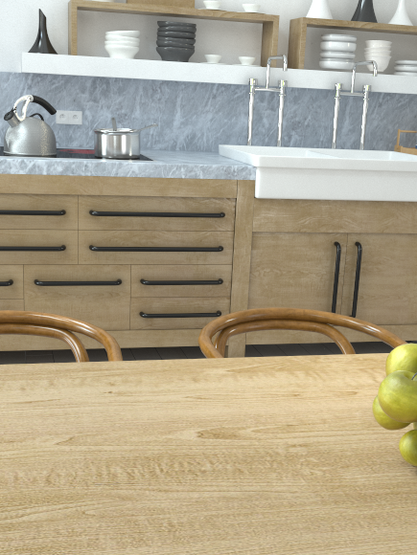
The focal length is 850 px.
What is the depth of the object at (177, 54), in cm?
450.3
